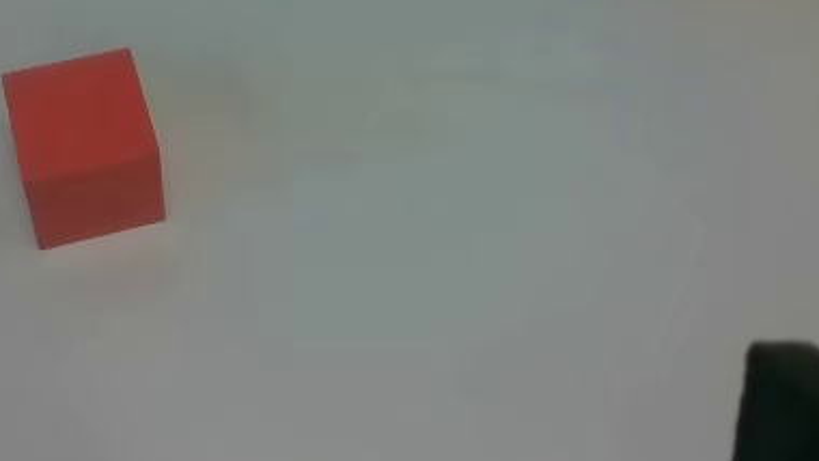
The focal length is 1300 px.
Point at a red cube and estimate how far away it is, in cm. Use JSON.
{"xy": [85, 149], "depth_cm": 37.9}
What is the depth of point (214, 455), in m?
0.367
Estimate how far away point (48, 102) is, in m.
0.388
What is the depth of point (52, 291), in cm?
39.6
